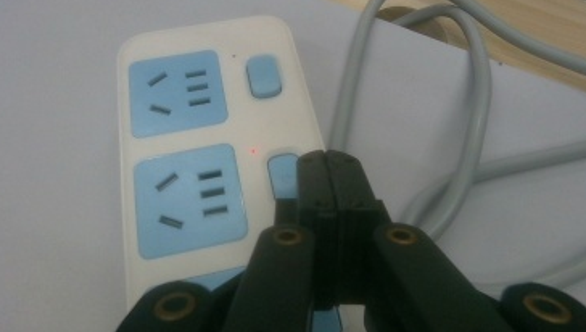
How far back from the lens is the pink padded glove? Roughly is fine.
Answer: Pink padded glove not found
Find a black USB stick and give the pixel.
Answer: Black USB stick not found
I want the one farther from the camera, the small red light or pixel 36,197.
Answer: Pixel 36,197
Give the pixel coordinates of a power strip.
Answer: 218,163
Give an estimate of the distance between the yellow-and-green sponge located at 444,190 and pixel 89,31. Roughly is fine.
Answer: Yellow-and-green sponge not visible
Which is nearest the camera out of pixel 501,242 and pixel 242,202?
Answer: Pixel 242,202
